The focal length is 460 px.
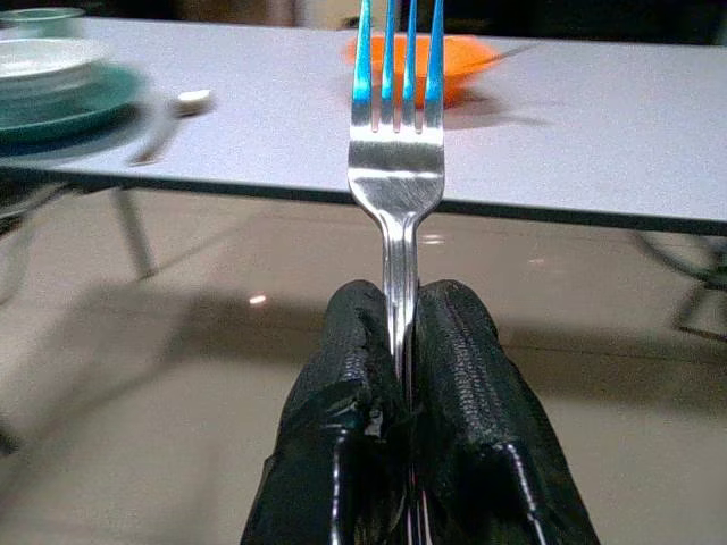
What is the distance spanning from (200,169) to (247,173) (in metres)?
0.04

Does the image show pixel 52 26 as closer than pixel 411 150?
No

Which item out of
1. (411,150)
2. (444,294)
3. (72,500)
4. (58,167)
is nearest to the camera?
(444,294)

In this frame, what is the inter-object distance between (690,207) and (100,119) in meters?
0.54

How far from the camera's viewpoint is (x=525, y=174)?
0.41m

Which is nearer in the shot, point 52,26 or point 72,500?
point 52,26

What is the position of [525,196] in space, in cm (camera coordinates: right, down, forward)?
(13.5, -5.9, 38.2)

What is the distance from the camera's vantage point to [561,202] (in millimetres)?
376

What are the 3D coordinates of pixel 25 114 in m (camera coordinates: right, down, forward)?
(-0.310, -0.141, 0.423)

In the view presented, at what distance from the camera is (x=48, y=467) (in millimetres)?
869

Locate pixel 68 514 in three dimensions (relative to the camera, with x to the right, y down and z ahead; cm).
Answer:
(-52.1, 43.8, 81.6)

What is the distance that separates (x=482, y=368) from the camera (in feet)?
0.21

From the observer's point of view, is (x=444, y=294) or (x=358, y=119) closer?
(x=444, y=294)

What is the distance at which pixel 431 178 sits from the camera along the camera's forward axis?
119 millimetres

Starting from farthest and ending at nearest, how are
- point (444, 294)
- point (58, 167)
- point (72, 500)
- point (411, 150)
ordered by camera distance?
point (72, 500), point (58, 167), point (411, 150), point (444, 294)

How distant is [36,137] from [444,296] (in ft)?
1.58

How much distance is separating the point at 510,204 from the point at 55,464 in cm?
96.1

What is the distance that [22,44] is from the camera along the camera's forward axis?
1.541 feet

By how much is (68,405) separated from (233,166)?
830mm

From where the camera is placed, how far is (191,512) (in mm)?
816

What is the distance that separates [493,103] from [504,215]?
0.748 feet

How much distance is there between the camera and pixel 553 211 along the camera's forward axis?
0.37 metres

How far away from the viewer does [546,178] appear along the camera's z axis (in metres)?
0.41
